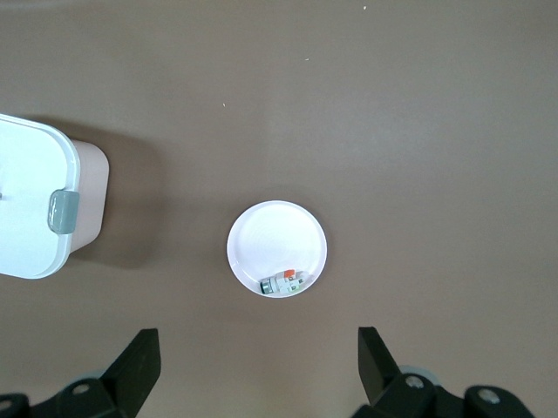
<question>Kindly provide the distance between the spot at pixel (517, 305) and the spot at pixel (219, 150). In mm, please.</question>
<answer>Roughly 629 mm</answer>
<question>How far away from the viewer does the spot at pixel (51, 308) sit? In mm, please.</question>
<answer>Roughly 687 mm</answer>
<question>Any idea how far the spot at pixel (51, 308) is from the spot at pixel (59, 394)? In mm, please.</question>
<answer>Roughly 730 mm</answer>
<question>What distance separates the spot at pixel (517, 305) from the camera? In mm, please.</question>
<answer>Roughly 629 mm</answer>
<question>Give me the range from the camera to the spot at pixel (59, 394). In mm, please.</question>
<answer>Roughly 100 mm</answer>
